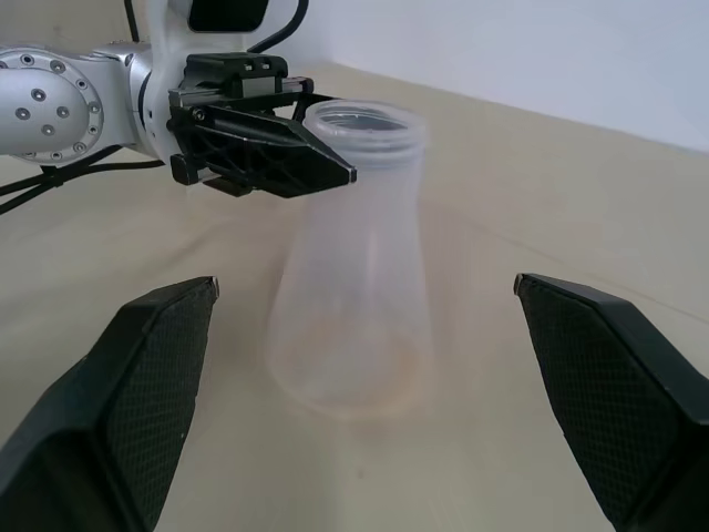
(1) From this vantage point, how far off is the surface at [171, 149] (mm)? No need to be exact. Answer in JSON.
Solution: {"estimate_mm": 200}
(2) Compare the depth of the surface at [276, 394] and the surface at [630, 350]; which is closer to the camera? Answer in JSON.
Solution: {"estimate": "surface at [630, 350]"}
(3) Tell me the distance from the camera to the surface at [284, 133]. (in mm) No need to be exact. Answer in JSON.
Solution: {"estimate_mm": 149}
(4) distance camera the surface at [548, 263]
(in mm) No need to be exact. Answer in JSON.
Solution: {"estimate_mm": 323}
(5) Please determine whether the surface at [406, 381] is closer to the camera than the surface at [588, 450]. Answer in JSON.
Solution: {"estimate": false}
